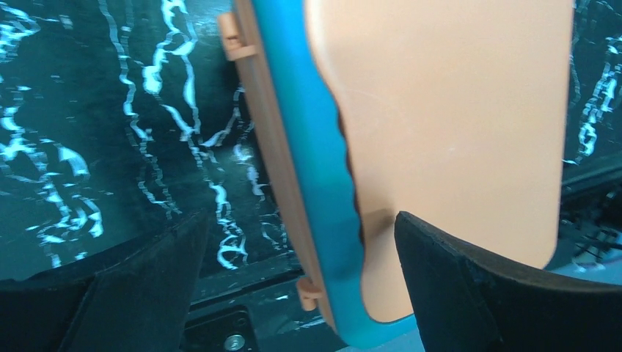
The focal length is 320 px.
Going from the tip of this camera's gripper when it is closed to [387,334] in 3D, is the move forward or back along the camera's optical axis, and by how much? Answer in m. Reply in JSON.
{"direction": "forward", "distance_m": 0.026}

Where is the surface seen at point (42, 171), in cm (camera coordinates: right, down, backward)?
(-20.3, -0.5, -24.2)

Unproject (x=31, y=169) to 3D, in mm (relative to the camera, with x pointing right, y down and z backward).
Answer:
(-209, -8, -239)

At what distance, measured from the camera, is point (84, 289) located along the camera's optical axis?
6.6 cm

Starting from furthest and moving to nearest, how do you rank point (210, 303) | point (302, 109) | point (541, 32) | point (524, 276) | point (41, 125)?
point (210, 303) → point (41, 125) → point (541, 32) → point (302, 109) → point (524, 276)

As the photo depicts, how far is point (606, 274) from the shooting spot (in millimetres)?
490

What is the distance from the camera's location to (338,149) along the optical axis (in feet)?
0.442

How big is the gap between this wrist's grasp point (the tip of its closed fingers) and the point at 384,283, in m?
0.058

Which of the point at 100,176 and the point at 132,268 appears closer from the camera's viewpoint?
the point at 132,268

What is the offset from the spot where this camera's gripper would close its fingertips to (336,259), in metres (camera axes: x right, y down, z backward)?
(0.017, 0.021, -0.002)

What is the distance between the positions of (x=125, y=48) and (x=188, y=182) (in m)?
0.113

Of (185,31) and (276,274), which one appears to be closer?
(185,31)

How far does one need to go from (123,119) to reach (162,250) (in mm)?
188

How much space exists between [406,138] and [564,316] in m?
0.098

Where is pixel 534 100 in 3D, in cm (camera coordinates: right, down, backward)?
(11.7, -4.0, -16.0)

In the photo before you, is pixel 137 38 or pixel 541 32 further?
pixel 137 38

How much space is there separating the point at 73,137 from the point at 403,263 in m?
0.253

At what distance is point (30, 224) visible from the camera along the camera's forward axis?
9.84 inches

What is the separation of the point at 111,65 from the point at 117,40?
0.062 feet

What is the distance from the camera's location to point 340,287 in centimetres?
15.8

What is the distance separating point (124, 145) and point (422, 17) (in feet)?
0.762

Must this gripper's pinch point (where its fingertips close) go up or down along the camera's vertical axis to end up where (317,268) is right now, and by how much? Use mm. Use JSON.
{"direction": "down", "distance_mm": 26}

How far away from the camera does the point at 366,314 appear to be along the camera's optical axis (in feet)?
0.545

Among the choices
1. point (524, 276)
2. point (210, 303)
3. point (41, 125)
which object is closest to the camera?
point (524, 276)

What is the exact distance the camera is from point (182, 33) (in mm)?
240

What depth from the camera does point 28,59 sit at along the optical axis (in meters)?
0.219

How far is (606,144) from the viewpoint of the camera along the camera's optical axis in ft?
1.338
